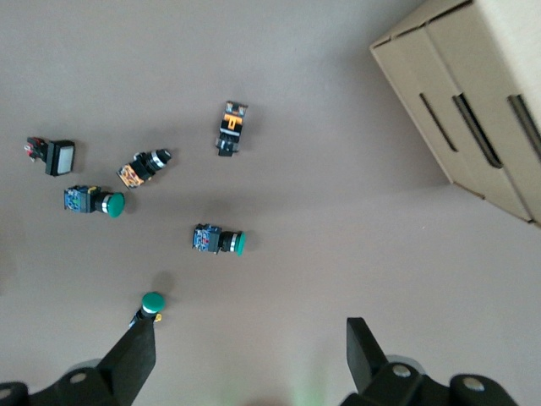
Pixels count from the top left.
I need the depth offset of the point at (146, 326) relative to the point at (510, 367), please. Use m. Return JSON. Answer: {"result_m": -0.47}
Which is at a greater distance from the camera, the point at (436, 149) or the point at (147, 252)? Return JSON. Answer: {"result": "point at (147, 252)"}
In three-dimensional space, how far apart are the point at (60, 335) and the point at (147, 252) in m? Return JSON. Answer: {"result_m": 0.25}
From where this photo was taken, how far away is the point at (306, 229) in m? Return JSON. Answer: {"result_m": 0.53}
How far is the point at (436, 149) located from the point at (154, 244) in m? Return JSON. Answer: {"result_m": 0.46}
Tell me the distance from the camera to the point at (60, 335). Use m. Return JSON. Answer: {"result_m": 0.60}
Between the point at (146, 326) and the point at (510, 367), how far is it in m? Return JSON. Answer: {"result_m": 0.73}
